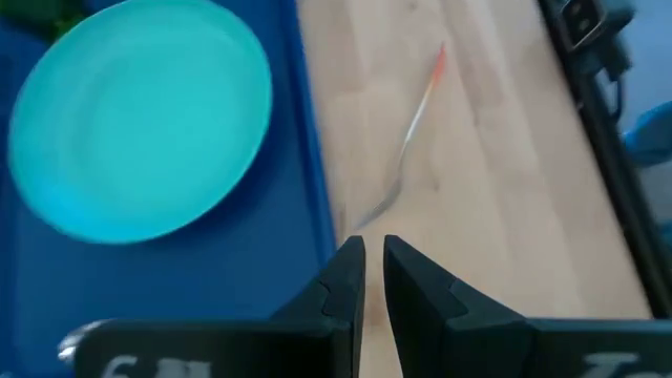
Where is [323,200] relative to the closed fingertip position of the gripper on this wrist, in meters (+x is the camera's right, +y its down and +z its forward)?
(-0.024, -0.013, 0.196)

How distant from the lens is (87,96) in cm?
35.5

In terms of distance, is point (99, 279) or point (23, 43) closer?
point (99, 279)

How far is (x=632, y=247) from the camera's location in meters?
0.287

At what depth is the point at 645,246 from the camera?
0.284 meters

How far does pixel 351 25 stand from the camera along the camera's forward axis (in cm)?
36.3

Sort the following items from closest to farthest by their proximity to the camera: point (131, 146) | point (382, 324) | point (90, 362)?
point (90, 362), point (382, 324), point (131, 146)

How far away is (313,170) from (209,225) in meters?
0.111

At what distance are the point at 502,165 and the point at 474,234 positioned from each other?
0.071 m

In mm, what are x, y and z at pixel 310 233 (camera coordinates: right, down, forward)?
(-26, 37, 311)

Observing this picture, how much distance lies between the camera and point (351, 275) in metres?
0.077

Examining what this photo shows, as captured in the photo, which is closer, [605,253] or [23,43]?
[605,253]

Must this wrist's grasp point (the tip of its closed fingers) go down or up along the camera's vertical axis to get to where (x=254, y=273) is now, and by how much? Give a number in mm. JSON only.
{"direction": "down", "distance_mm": 53}

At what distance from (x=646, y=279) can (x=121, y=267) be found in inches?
18.11

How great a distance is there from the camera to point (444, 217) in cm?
30.5

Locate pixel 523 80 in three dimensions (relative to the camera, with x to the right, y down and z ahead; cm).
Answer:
(18.2, -11.1, 33.3)

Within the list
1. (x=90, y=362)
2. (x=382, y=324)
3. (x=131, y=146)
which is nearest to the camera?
(x=90, y=362)

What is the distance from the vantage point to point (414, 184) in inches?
12.40

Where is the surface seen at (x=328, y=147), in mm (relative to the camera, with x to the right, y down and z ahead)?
(-11, -44, 330)

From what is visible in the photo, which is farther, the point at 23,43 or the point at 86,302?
the point at 23,43

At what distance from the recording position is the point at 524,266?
0.289 metres

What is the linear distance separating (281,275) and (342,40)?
248 mm

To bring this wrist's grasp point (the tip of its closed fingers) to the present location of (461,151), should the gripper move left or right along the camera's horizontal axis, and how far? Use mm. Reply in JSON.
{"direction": "right", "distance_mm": 105}

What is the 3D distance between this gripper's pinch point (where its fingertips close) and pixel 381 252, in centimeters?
19.7

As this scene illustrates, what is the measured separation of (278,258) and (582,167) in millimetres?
288

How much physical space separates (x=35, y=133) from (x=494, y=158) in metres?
0.443

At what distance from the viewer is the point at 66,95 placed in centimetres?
34.8
